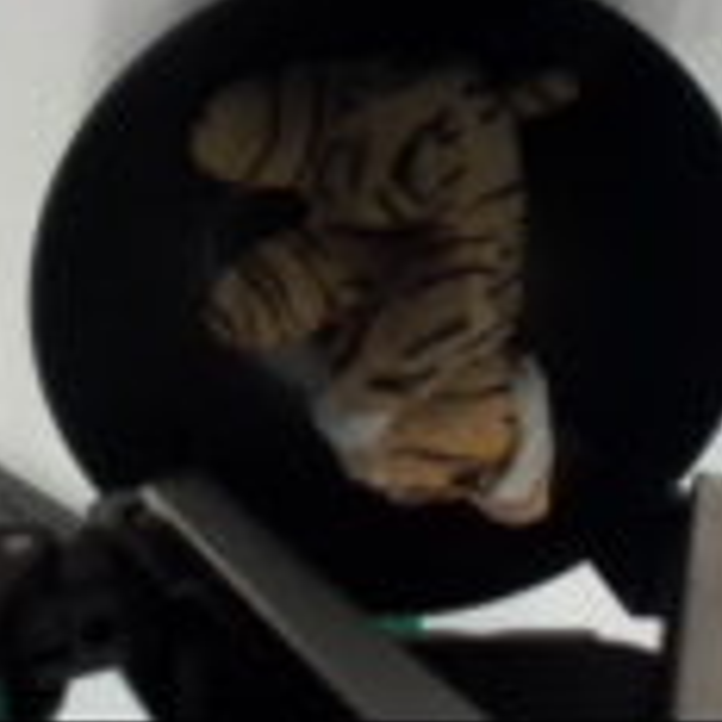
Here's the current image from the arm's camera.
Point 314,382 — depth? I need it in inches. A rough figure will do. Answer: I'd estimate 10 inches.
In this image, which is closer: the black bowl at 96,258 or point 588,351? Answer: the black bowl at 96,258
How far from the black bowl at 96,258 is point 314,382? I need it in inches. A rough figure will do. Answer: About 4 inches apart.
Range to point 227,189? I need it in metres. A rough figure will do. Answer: The camera is 0.22 metres from point 227,189.
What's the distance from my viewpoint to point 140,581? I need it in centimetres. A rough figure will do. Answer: 10 centimetres from the camera.
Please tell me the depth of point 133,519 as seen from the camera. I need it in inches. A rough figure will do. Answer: Point 133,519 sits about 4 inches away.
